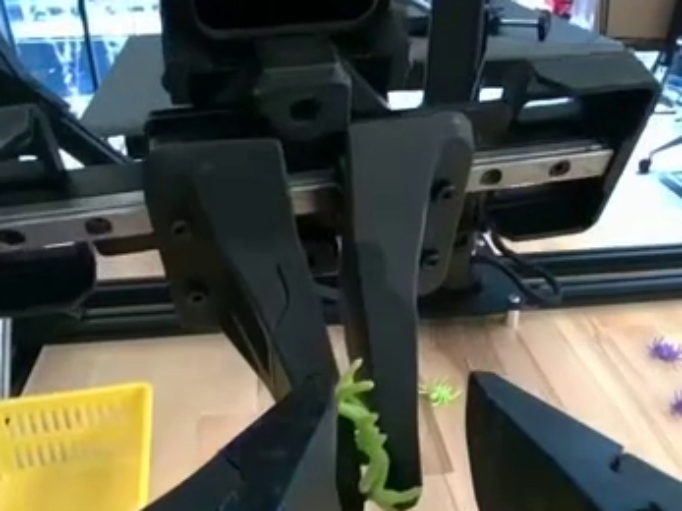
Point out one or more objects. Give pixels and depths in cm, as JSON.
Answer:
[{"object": "yellow basket", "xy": [46, 456], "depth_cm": 42.1}]

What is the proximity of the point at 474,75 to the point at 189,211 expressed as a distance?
39.5 cm

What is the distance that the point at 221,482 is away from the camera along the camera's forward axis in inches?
2.58

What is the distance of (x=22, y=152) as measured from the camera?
5.57 inches

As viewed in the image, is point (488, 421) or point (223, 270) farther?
point (223, 270)

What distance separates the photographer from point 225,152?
0.444ft

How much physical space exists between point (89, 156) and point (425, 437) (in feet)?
1.080

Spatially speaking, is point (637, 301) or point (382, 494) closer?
point (382, 494)

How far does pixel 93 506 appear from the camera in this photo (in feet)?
1.306

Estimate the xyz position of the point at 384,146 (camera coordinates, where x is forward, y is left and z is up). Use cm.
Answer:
(14.2, -1.0, 2.4)

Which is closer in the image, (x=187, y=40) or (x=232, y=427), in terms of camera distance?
(x=187, y=40)

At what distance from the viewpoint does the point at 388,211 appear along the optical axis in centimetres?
14.0

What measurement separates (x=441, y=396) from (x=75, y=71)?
334.1 centimetres

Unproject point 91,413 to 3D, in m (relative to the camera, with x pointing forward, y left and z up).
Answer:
(0.420, 0.166, -0.105)

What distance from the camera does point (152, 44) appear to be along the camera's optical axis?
53.84 inches

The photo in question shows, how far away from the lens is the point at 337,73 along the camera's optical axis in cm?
14.9

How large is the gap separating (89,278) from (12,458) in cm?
30.5

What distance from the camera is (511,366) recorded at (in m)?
0.524
